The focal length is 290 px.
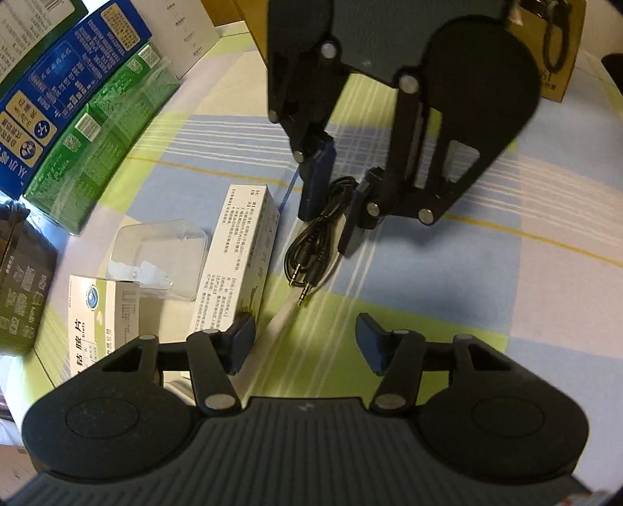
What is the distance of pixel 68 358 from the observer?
0.207 meters

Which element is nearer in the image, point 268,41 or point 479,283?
point 268,41

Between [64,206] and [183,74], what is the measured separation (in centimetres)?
27.2

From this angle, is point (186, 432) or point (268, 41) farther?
point (268, 41)

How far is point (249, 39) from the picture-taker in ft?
1.224

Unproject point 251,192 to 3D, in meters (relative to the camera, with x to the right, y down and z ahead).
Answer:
(-0.034, -0.035, 0.178)

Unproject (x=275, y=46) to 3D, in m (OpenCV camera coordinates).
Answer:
(-0.015, -0.103, 0.121)

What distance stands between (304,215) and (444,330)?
0.109m

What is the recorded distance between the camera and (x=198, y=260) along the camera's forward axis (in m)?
0.211

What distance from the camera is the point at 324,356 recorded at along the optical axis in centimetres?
16.3

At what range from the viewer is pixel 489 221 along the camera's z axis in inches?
6.54

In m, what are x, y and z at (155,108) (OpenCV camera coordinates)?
(-0.208, -0.193, 0.329)

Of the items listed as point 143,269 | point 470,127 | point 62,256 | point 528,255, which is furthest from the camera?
point 62,256

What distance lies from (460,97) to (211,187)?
0.211m

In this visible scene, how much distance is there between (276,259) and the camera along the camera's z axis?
0.198 metres

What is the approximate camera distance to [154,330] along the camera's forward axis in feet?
0.646

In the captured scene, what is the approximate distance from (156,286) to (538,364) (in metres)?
0.264

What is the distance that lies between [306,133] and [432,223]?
7.7cm

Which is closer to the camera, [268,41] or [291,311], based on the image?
[268,41]

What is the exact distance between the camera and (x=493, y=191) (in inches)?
6.83

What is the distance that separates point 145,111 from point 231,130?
6.27 inches

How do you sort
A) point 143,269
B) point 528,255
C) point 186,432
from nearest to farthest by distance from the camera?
1. point 186,432
2. point 528,255
3. point 143,269

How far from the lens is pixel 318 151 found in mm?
147
